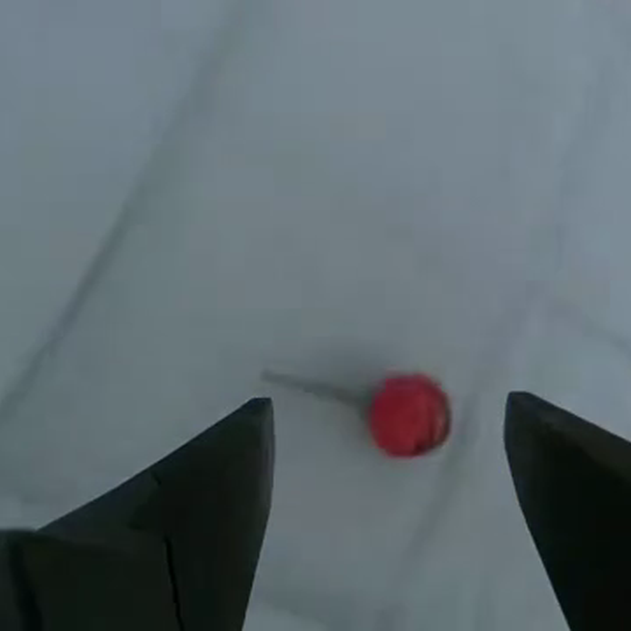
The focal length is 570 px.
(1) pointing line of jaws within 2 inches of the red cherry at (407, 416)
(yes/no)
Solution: Yes.
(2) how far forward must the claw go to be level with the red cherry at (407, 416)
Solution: Around 1.6 inches.
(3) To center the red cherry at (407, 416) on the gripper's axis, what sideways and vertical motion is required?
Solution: Right 0.4 inches / down 0.9 inches.
